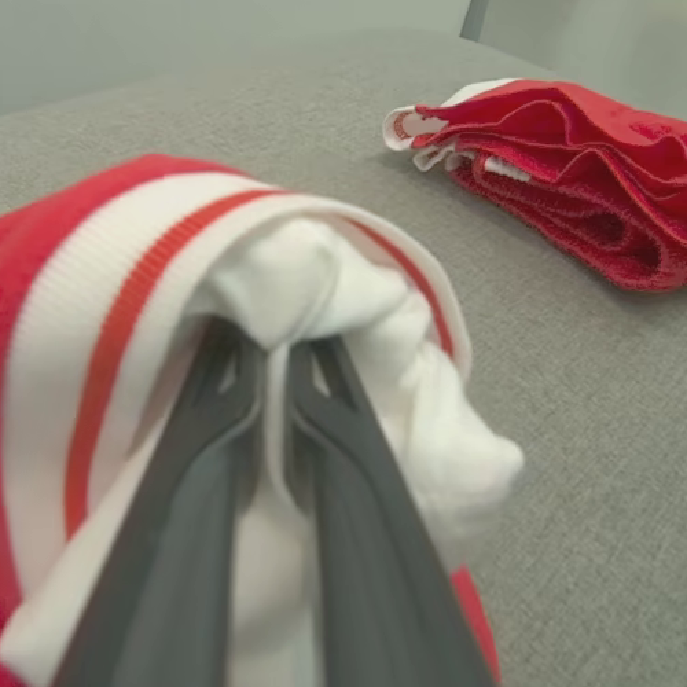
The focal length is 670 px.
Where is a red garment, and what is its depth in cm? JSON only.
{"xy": [627, 182], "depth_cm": 26.2}
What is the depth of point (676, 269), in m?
0.264
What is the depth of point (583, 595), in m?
0.181
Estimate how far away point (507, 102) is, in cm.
29.1
